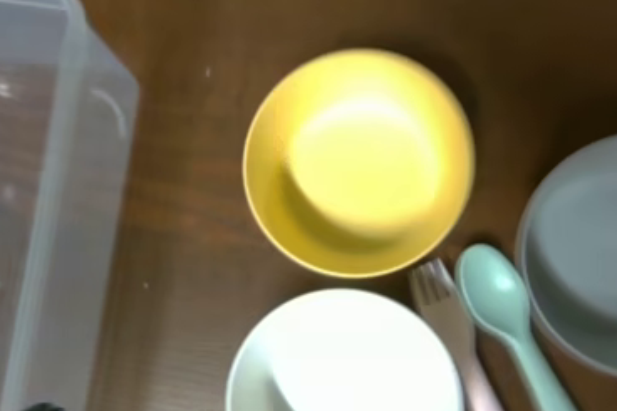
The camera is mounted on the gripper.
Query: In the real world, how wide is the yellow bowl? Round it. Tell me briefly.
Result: 12 cm, roughly.
